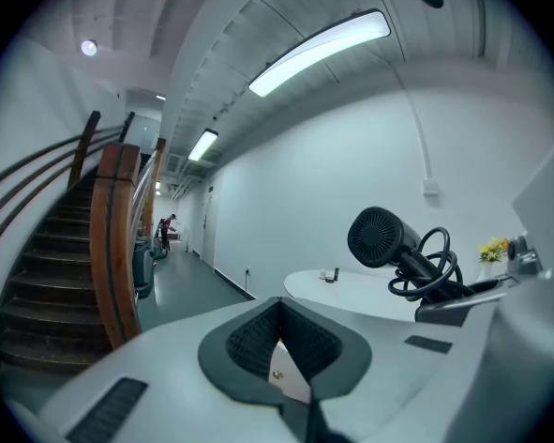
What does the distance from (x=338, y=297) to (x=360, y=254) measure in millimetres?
481

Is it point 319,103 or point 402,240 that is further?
point 319,103

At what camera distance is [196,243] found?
397.2cm

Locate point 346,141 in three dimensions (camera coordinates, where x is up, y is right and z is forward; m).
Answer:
(0.702, 0.596, 1.068)

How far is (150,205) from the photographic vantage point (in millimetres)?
1887

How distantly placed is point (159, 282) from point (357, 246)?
277.2 centimetres

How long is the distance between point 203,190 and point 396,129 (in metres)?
4.322

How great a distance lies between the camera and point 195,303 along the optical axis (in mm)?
1506

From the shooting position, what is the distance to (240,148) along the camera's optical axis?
2.458m

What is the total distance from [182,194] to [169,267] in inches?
113.28

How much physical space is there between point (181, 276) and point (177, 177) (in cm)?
302.8

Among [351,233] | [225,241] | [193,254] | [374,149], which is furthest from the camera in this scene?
[193,254]

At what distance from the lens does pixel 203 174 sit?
3.910 metres

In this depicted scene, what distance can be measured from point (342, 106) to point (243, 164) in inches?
66.77

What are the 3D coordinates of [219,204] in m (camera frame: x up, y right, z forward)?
(0.365, -1.184, 2.818)

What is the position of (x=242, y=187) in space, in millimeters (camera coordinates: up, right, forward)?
(550, -554, 2207)

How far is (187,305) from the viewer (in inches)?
56.31

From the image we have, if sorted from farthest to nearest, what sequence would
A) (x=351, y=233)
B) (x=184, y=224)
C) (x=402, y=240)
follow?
(x=184, y=224) → (x=351, y=233) → (x=402, y=240)

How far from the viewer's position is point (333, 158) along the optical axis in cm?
114.6

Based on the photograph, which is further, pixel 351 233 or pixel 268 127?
pixel 268 127

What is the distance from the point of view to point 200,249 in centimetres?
363.4

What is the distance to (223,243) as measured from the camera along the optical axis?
2512 mm

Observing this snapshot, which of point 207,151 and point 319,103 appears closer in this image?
point 319,103
